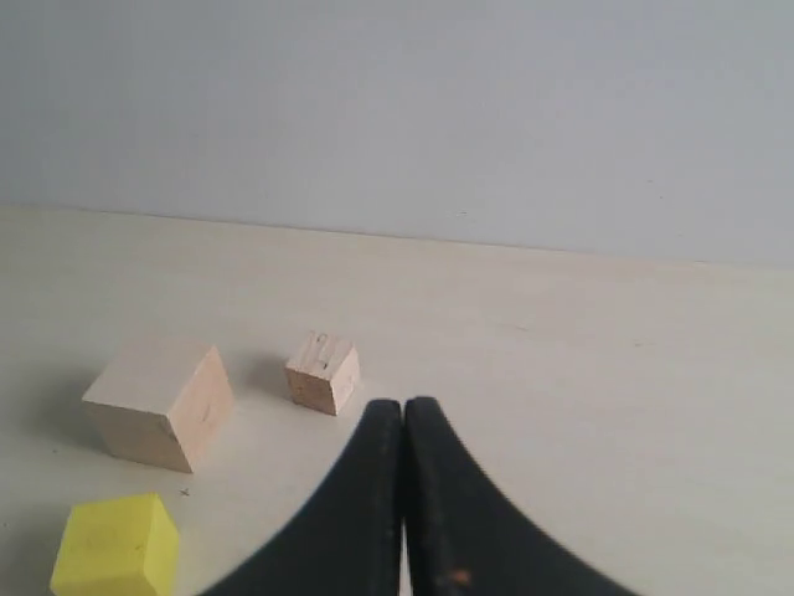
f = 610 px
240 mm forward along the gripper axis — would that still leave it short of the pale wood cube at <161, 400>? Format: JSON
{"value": true}
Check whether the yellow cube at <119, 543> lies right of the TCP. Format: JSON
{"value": false}
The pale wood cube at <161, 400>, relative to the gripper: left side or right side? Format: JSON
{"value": "left"}
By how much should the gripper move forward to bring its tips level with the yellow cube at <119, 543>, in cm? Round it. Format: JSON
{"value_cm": 23}
